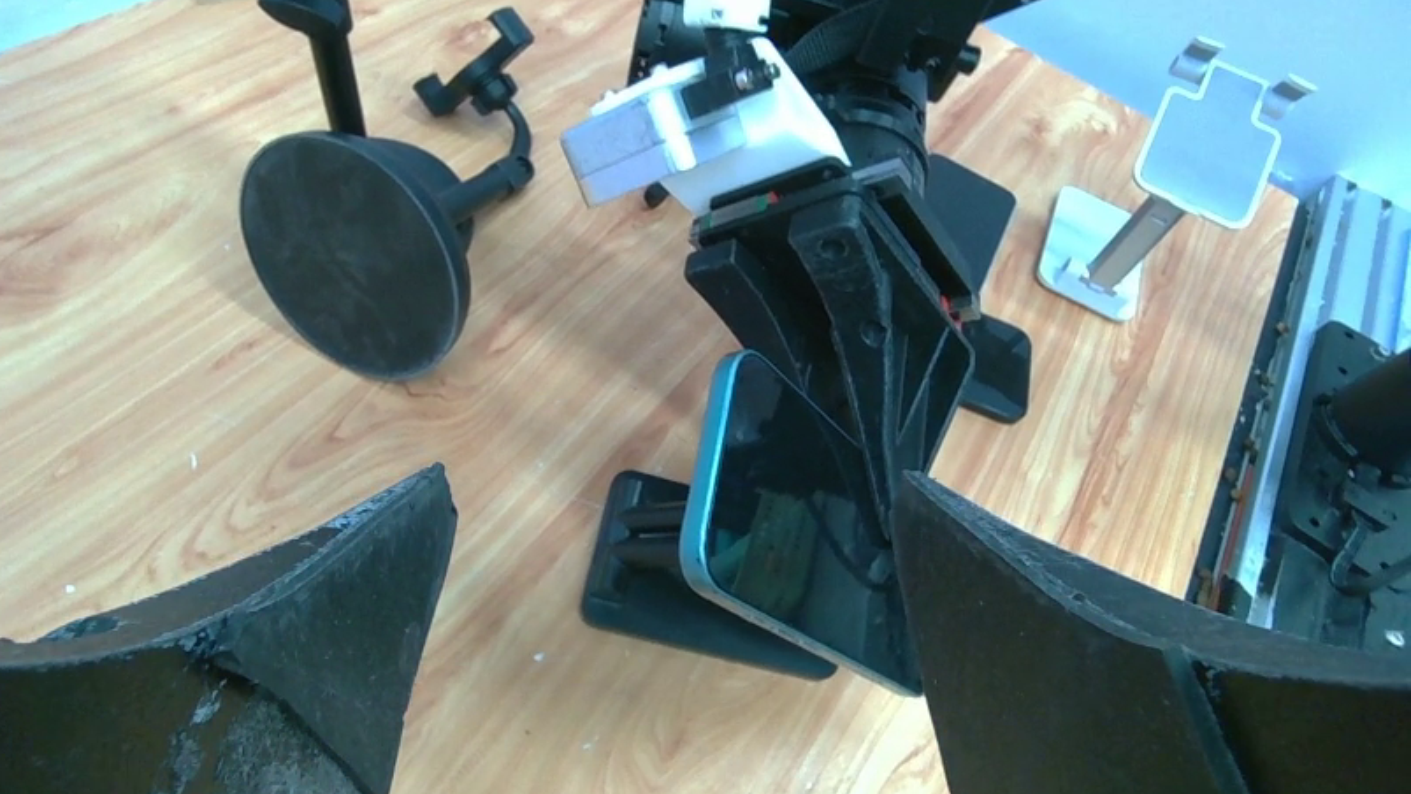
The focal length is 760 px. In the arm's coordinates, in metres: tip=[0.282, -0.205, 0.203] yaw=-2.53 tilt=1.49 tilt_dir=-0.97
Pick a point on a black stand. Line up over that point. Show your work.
Black stand: pixel (642, 603)
Spot straight below the gripper: (606, 706)
Error right in the image ≈ 0.012 m
Error up in the image ≈ 0.038 m
Image right, in the arm's axes = (cos(yaw), sin(yaw)) = (cos(-2.53), sin(-2.53)) = (-0.819, -0.574)
Image up, in the arm's axes = (-sin(yaw), cos(yaw)) = (0.574, -0.819)
Move = error right × image right + error up × image up = 0.012 × (-0.819, -0.574) + 0.038 × (0.574, -0.819) = (0.012, -0.038) m
New position = tip + move = (0.282, -0.205) + (0.012, -0.038) = (0.294, -0.243) m
Length of the move = √(0.012² + (-0.038)²) = 0.040 m
Already lined up (within 0.02 m)? 0.040 ≥ 0.02, so no
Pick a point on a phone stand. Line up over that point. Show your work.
Phone stand: pixel (357, 208)
Spot straight below the gripper: (606, 706)
Error right in the image ≈ -0.121 m
Error up in the image ≈ 0.171 m
Image right, in the arm's axes = (cos(yaw), sin(yaw)) = (cos(-2.53), sin(-2.53)) = (-0.819, -0.574)
Image up, in the arm's axes = (-sin(yaw), cos(yaw)) = (0.574, -0.819)
Move = error right × image right + error up × image up = -0.121 × (-0.819, -0.574) + 0.171 × (0.574, -0.819) = (0.197, -0.071) m
New position = tip + move = (0.282, -0.205) + (0.197, -0.071) = (0.479, -0.276) m
Length of the move = √(0.197² + (-0.071)²) = 0.209 m
Already lined up (within 0.02 m)? 0.209 ≥ 0.02, so no
